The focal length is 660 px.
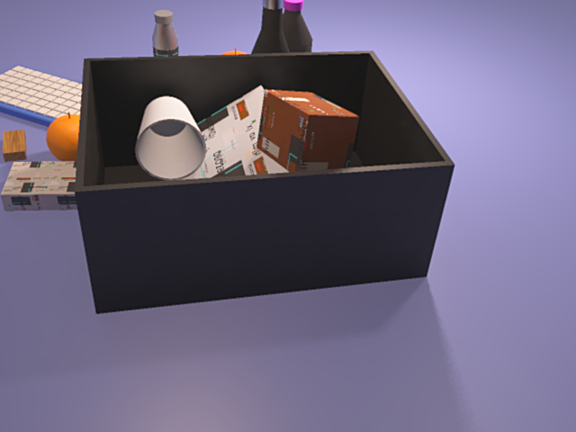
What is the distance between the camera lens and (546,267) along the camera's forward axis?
852mm

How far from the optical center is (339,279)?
79.5 centimetres

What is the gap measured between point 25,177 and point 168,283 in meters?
0.298

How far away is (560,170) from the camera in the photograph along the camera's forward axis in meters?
1.041

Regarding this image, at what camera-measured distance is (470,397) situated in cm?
68.2

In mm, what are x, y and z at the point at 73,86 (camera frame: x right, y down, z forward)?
(-364, -219, 1128)

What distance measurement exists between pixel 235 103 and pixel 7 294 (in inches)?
15.00

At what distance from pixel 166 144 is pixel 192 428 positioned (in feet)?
1.341

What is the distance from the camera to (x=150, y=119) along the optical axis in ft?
2.691

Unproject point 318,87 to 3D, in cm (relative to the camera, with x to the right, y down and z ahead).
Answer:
(4.4, -18.8, 96.0)

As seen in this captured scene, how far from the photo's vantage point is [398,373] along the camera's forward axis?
0.703 meters

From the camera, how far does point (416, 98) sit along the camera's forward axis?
1.208 m

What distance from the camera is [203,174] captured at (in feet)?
2.747

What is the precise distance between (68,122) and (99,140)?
6.4 cm

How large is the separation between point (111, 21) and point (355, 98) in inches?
26.54

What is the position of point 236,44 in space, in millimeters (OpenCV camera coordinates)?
(-106, -350, 1347)

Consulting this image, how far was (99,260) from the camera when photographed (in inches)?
27.59

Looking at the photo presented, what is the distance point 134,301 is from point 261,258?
15.1cm
